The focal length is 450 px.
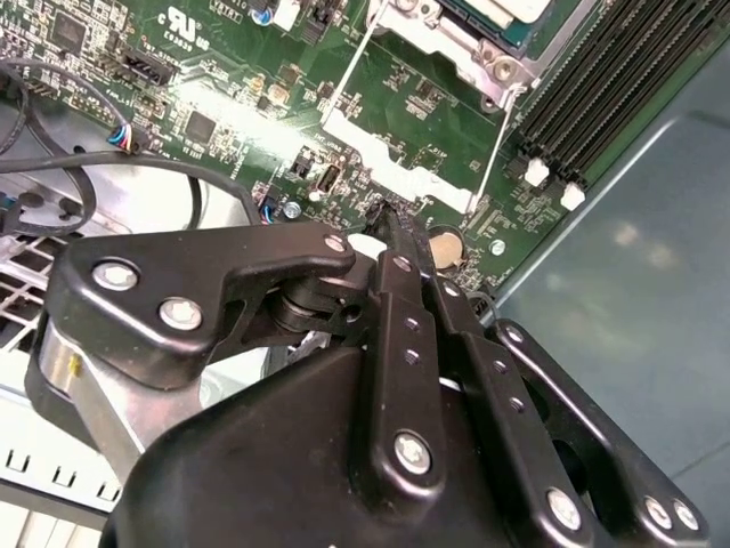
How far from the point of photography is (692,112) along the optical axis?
0.574ft

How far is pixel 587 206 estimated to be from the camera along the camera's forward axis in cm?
20.4

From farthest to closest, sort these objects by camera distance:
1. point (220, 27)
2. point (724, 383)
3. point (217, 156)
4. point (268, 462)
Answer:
point (217, 156) > point (220, 27) > point (724, 383) > point (268, 462)

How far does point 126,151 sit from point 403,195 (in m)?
0.12

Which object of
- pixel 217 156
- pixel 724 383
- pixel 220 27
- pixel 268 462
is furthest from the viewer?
pixel 217 156

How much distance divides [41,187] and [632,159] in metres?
0.28

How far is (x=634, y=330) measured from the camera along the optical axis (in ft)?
0.50

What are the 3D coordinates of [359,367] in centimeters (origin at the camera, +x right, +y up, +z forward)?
(-0.1, -1.9, 8.8)

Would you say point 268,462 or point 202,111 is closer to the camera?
point 268,462

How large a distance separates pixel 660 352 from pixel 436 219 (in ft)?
0.35

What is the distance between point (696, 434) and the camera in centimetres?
11.9

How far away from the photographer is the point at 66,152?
215 mm

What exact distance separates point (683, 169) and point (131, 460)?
0.641 ft

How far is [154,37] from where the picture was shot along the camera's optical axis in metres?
0.18

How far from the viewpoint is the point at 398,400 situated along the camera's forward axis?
7.3 centimetres

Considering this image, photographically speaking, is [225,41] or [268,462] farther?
[225,41]

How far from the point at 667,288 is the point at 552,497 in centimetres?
11.2

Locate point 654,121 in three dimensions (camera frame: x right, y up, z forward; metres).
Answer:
(0.124, 0.063, 0.191)

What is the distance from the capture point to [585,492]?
0.324 feet

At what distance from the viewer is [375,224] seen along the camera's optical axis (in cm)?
16.7

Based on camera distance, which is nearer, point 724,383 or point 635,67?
point 724,383

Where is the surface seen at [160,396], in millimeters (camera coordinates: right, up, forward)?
(-32, -20, 71)

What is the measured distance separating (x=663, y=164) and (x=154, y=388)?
194 mm
